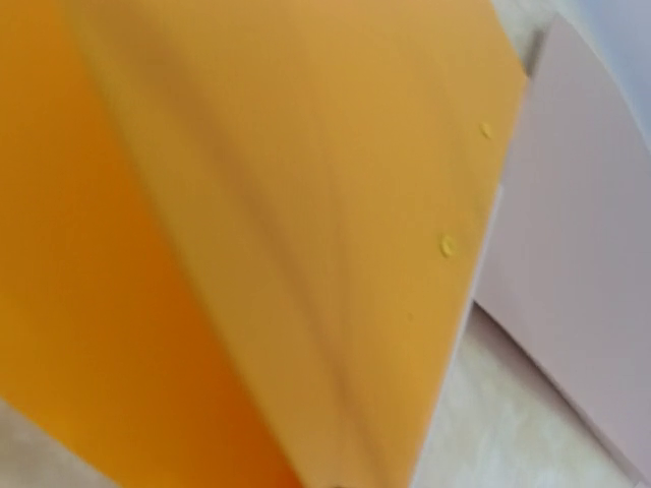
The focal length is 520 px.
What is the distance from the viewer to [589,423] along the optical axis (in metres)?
0.279

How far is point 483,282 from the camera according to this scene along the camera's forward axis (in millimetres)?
259

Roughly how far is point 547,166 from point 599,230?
0.066 m

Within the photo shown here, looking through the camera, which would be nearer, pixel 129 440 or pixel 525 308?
pixel 129 440

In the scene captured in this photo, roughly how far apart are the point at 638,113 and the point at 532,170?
0.940ft

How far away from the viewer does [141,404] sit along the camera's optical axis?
0.146 m

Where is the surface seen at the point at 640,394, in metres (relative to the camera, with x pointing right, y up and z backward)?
(0.223, -0.105, -0.319)

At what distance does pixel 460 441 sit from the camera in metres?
0.223

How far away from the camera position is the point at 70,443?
0.474 feet

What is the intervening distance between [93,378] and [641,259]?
1.300ft

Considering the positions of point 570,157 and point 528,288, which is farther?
point 570,157

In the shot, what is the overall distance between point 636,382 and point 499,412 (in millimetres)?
152

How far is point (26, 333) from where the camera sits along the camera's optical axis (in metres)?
0.141

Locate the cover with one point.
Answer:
[306, 203]

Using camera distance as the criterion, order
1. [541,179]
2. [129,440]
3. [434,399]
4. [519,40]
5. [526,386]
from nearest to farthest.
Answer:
[129,440], [434,399], [526,386], [541,179], [519,40]

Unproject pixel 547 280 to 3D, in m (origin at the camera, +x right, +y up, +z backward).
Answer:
(0.134, -0.021, -0.291)

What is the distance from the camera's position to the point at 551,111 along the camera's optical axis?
350 mm

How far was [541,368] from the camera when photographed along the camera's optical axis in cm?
26.5
